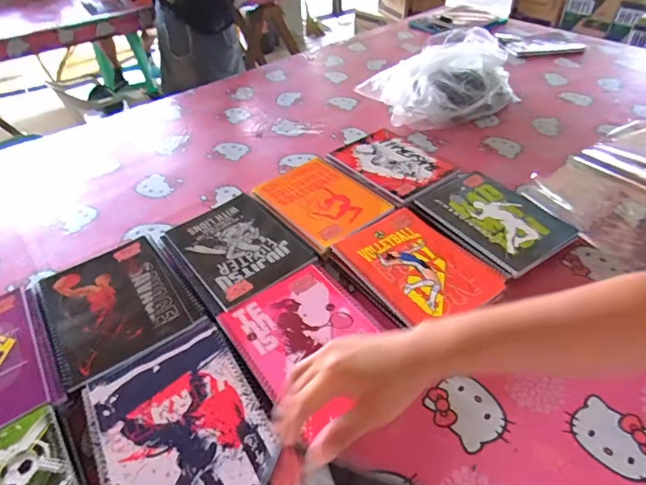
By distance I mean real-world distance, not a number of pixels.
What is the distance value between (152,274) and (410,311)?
13.81 inches

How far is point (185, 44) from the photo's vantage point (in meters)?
1.610

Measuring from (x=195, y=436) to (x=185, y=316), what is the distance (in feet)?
0.510

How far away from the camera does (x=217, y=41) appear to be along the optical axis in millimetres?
1628

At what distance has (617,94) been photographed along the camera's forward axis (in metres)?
1.002

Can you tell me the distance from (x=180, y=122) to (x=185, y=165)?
0.176m

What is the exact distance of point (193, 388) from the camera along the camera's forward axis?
448mm

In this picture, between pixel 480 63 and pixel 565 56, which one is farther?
pixel 565 56

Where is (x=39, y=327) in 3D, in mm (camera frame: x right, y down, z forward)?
(-352, 105, 512)

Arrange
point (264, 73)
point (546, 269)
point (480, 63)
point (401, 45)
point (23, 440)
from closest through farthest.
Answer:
point (23, 440), point (546, 269), point (480, 63), point (264, 73), point (401, 45)

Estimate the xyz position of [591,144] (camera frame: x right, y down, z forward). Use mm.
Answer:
(560, -206, 862)

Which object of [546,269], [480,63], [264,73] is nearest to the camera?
[546,269]

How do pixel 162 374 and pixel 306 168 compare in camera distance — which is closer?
pixel 162 374

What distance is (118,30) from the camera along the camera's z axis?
1.680m

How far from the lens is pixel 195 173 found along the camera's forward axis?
0.815 meters

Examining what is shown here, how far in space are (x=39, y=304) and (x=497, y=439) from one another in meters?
0.576

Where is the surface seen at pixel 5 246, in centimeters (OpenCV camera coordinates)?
(-51.1, 0.6, 66.6)

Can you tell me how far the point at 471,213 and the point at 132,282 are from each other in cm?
51.0

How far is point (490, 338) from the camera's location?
1.062 feet

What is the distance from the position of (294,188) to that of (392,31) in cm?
95.5

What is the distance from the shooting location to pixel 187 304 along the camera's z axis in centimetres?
53.6

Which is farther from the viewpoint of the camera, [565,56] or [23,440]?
[565,56]

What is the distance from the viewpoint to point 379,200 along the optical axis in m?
0.685
